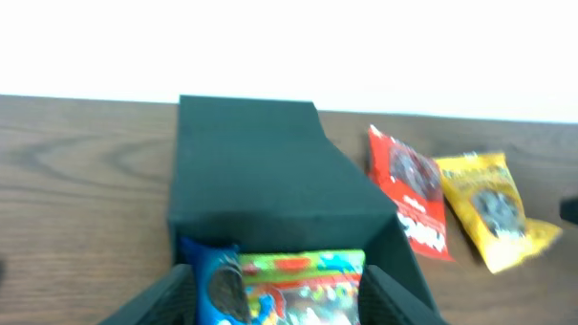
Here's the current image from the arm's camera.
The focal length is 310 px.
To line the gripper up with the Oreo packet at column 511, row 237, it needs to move 27.6 centimetres right.
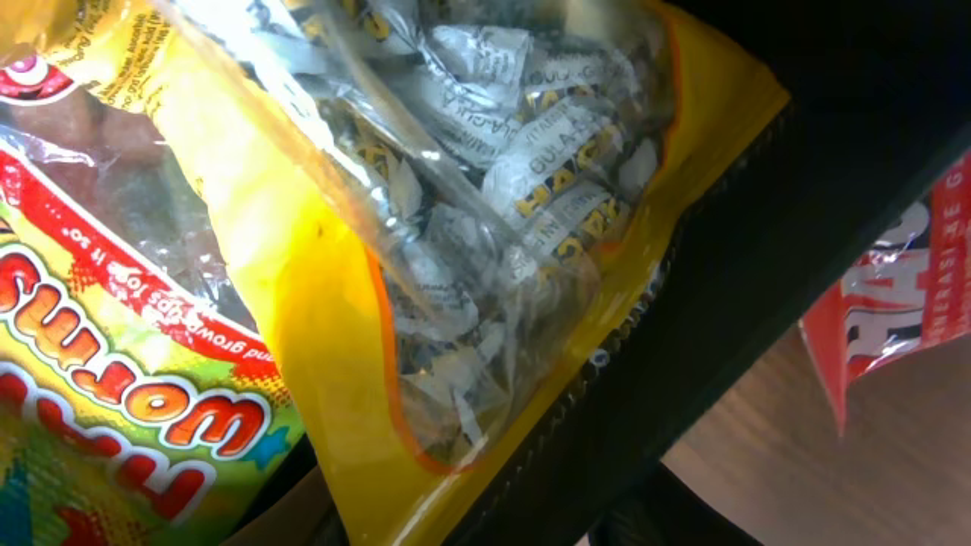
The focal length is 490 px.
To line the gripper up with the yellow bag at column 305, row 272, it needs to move 2.4 centimetres left.
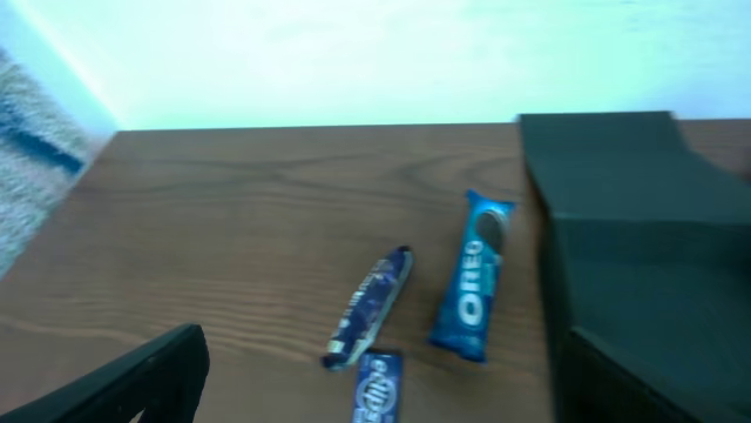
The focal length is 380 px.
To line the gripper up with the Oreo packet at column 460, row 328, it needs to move 7.4 centimetres right.
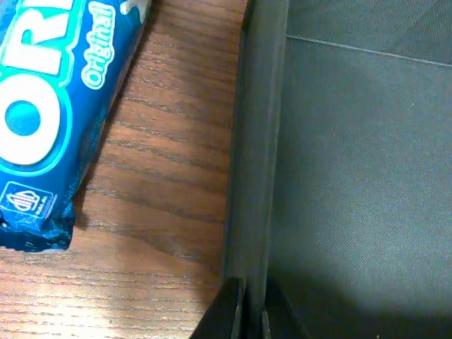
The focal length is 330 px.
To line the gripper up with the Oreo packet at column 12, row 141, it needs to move 7.7 centimetres left.
